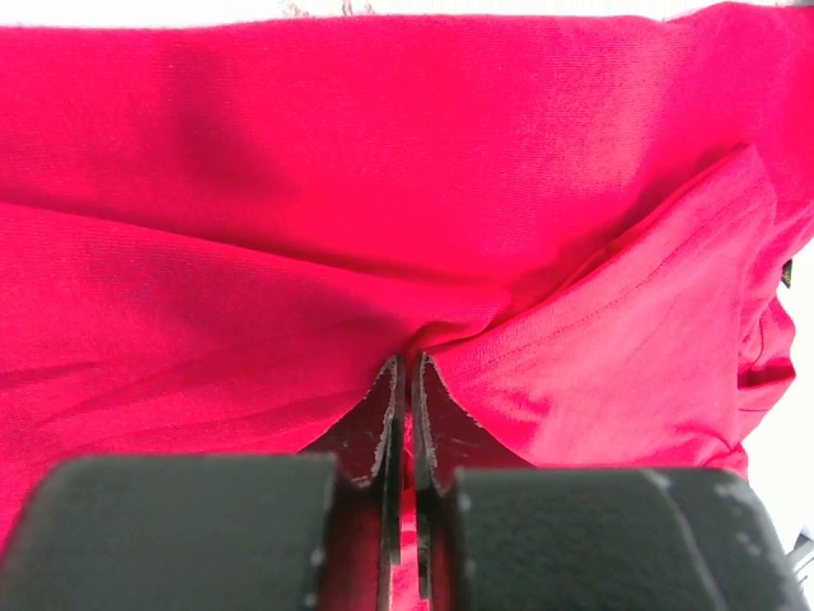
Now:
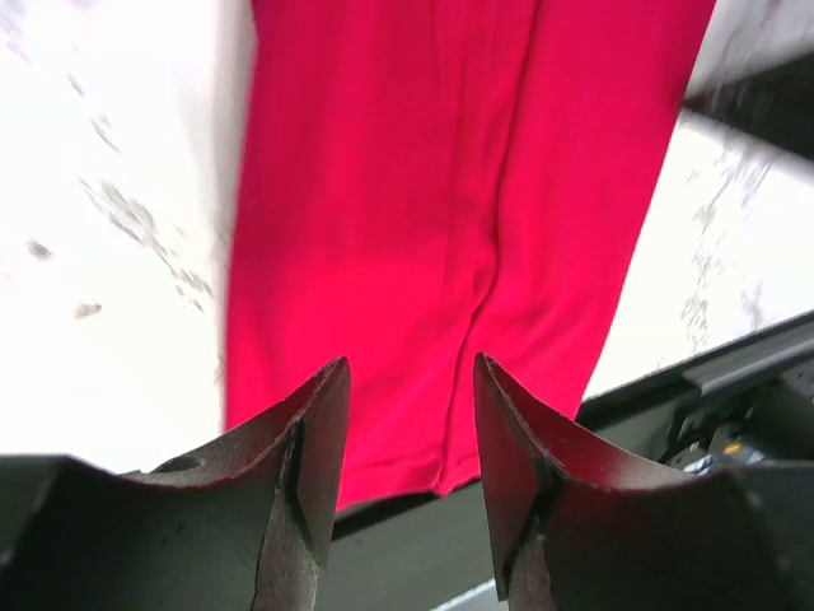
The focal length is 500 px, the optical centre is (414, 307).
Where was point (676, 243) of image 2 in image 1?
out of view
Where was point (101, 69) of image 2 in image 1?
out of view
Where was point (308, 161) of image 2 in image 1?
out of view
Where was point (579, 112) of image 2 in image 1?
out of view
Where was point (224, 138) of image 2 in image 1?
out of view
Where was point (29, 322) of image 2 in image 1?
out of view
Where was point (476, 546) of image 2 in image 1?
out of view
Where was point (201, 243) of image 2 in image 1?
out of view
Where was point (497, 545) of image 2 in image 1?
on the gripper
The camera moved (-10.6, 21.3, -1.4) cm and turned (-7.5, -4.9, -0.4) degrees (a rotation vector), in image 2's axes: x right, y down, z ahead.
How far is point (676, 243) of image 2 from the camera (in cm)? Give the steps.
Match in image 1: out of view, so can't triangulate
Estimated depth ≈ 29.9 cm
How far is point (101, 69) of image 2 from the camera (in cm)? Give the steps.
Match in image 1: out of view, so can't triangulate
Estimated depth ≈ 14.6 cm
